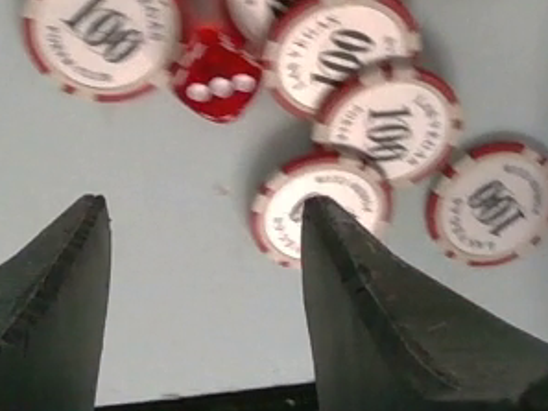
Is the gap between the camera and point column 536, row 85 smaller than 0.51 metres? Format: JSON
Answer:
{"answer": true}
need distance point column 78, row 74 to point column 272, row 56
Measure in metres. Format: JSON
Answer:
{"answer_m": 0.049}
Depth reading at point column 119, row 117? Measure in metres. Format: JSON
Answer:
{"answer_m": 0.204}
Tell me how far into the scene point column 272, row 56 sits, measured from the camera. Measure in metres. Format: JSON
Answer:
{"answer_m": 0.196}
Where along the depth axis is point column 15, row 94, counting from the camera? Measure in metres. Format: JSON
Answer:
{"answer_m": 0.196}
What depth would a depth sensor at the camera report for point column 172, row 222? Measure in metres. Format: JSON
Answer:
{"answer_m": 0.222}
